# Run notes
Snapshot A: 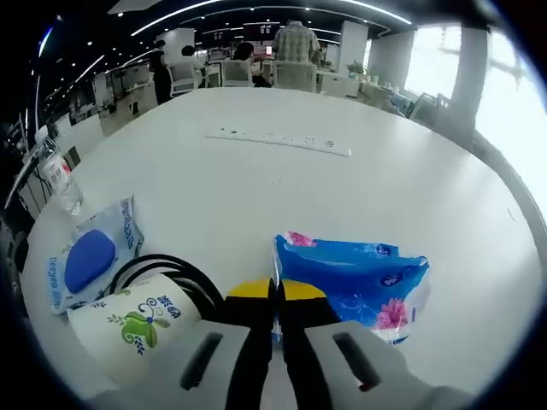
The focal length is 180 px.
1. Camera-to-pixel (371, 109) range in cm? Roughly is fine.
67
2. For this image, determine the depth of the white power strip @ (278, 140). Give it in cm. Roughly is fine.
33
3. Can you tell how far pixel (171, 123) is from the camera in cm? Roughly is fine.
42
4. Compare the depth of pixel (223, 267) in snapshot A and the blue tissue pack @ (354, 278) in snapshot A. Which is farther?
pixel (223, 267) in snapshot A
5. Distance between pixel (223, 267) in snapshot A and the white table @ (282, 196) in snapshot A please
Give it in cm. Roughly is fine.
11
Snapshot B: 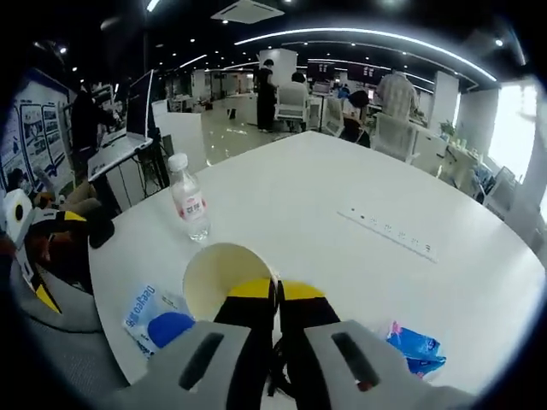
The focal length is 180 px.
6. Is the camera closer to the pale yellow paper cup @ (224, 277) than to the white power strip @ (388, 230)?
Yes
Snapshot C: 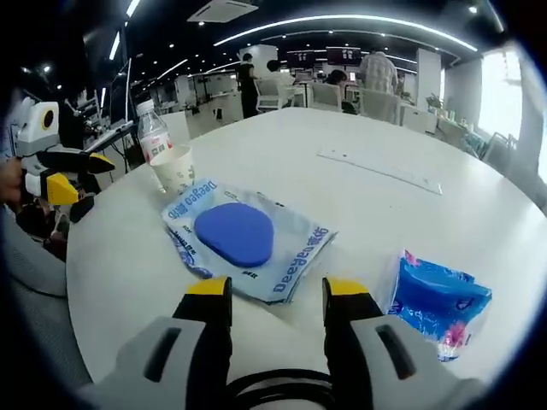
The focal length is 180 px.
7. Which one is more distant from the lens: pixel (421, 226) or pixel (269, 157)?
pixel (269, 157)
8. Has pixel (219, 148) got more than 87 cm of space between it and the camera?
No
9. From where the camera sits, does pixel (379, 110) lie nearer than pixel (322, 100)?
Yes
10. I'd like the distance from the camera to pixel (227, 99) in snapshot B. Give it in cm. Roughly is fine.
428
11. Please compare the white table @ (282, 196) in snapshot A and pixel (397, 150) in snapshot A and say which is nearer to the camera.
white table @ (282, 196) in snapshot A
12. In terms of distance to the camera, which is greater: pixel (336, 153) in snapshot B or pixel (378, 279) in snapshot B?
pixel (336, 153) in snapshot B
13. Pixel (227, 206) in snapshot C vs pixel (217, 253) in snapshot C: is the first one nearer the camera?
No
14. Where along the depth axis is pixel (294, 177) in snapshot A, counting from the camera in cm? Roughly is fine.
26
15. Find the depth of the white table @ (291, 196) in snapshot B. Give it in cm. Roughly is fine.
47
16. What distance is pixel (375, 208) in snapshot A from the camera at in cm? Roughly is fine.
22
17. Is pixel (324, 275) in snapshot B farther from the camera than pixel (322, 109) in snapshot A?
No
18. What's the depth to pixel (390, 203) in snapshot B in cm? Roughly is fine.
45
